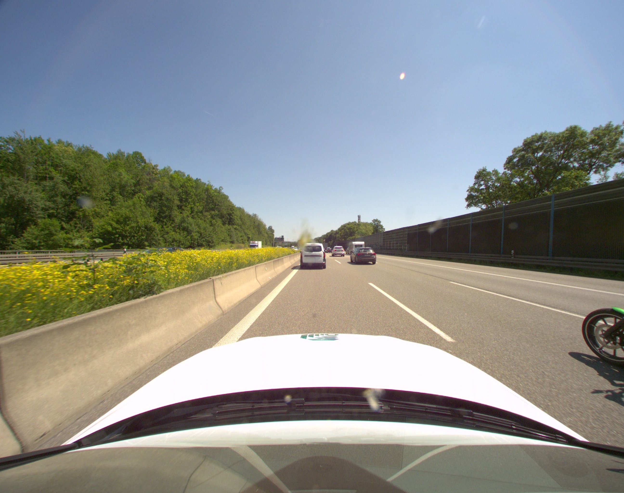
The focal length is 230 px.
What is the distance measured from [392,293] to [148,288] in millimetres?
6467

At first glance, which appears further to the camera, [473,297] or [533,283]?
[533,283]

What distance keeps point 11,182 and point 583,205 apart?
58.1 m

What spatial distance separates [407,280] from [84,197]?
54568 millimetres

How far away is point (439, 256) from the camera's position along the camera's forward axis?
90.0 feet

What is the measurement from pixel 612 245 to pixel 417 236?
23471mm

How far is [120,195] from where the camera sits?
49.7m

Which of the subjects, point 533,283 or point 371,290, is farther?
point 533,283

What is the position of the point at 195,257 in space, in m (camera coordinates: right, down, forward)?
(-3.19, 0.33, 6.18)

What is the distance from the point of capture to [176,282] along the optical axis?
14.4 feet

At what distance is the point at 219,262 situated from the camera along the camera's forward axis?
260 inches

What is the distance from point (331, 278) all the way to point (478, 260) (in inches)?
705

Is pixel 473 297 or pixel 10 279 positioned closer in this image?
pixel 10 279

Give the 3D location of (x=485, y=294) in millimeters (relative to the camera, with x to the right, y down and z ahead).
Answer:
(5259, 1515, 7246)

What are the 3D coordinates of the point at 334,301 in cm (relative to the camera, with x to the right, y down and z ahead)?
(51, 154, 647)

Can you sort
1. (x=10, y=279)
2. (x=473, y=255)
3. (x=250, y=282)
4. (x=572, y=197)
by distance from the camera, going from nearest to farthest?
(x=10, y=279) → (x=250, y=282) → (x=572, y=197) → (x=473, y=255)

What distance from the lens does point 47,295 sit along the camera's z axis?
2.31m

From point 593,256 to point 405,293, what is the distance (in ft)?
45.5

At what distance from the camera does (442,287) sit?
8543 mm

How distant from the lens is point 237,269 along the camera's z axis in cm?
766

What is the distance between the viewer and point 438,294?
7.36m

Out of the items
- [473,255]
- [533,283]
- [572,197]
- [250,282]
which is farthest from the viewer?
[473,255]

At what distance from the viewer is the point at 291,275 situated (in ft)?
42.2
